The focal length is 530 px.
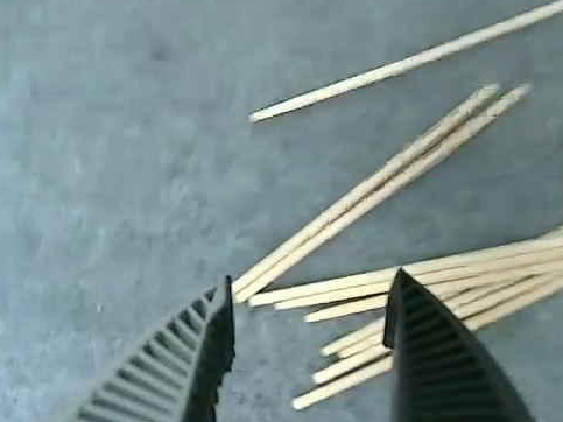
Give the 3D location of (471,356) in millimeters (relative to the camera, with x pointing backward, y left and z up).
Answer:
(-98, -36, -28)

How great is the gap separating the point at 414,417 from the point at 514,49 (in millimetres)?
263

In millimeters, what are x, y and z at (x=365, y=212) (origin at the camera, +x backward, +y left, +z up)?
(-279, -45, -1)

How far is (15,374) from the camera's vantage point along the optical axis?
276 millimetres

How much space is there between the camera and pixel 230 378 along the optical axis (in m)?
0.271

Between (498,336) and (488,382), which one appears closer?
(488,382)

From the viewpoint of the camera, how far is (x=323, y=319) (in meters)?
0.272

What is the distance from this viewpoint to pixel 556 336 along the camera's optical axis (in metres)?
0.270

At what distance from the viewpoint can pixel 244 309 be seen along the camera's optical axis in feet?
0.897

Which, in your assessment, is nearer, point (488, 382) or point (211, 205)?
point (488, 382)

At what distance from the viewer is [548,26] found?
29.3cm

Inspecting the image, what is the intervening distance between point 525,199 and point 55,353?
26.1 cm

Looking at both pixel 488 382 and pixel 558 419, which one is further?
pixel 558 419

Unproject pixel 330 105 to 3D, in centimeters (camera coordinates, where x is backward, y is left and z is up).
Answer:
(-28.8, -2.7, 5.7)

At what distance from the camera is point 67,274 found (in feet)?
0.914

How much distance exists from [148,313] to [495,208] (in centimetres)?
19.2

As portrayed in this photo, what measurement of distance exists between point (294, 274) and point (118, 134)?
121mm

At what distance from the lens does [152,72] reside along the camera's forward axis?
0.960 ft

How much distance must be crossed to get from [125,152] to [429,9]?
7.27 inches

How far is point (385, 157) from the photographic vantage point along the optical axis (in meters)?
0.285
